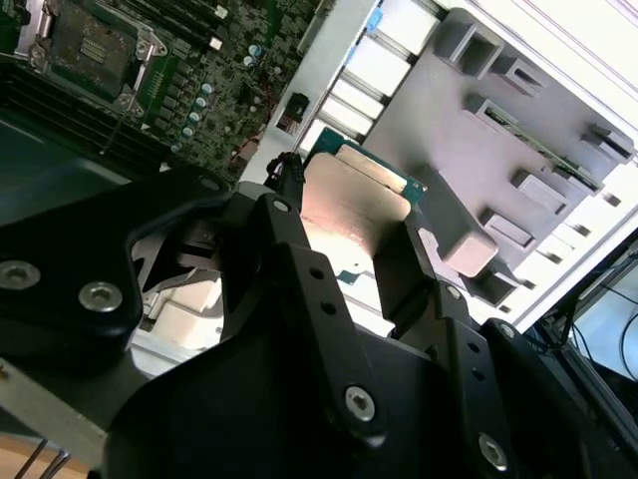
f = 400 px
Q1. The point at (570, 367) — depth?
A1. approx. 1137 mm

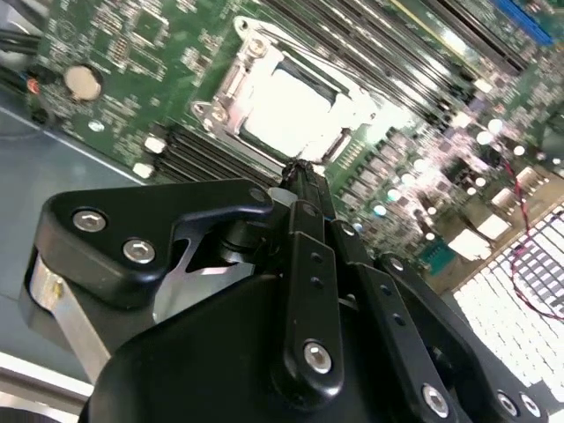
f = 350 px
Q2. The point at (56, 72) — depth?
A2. approx. 212 mm

